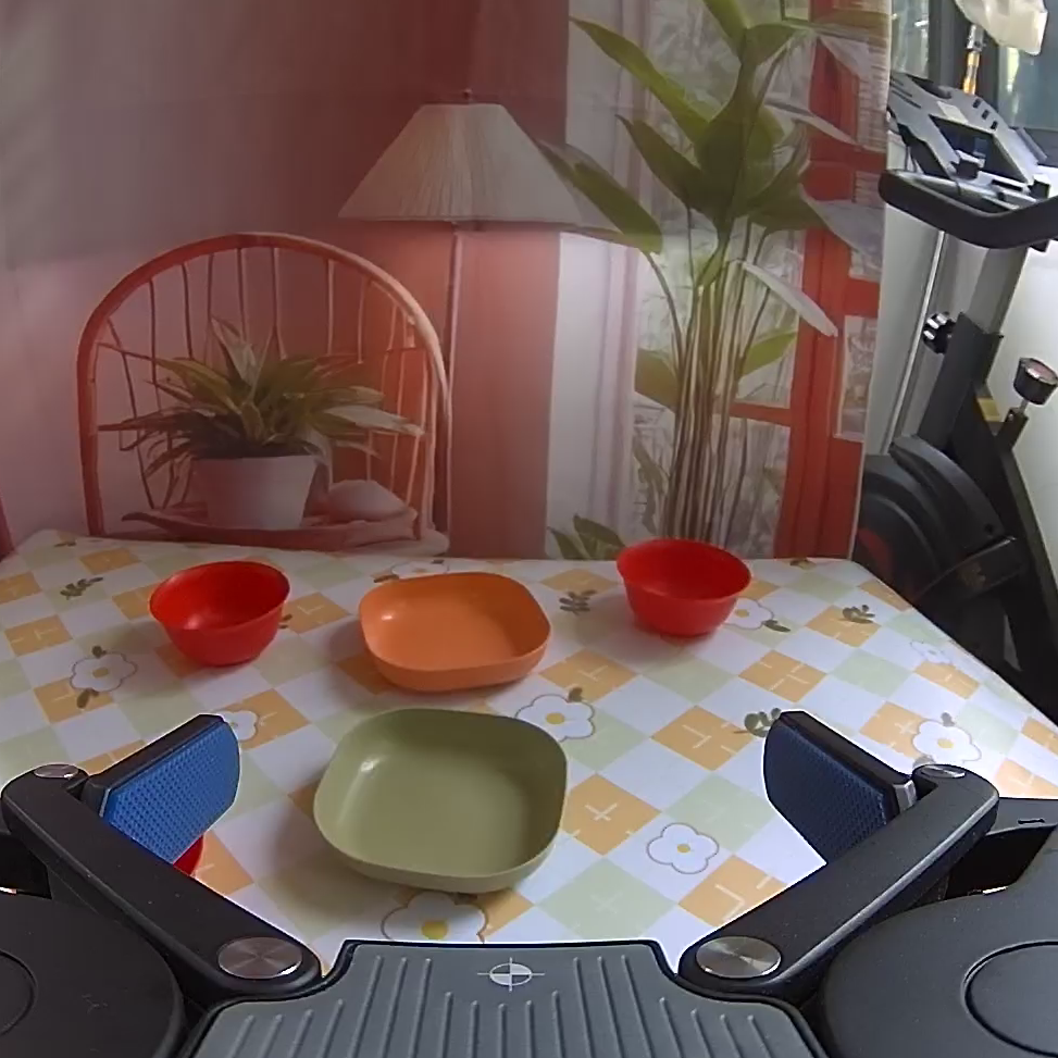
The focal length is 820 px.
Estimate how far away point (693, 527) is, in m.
0.96
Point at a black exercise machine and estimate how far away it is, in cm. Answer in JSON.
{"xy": [946, 512], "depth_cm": 90.3}
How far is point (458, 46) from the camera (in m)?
0.70
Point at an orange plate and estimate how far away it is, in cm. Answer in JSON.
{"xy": [432, 631], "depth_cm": 68.5}
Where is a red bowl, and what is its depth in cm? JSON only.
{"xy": [221, 596], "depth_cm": 67.6}
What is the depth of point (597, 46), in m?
0.72
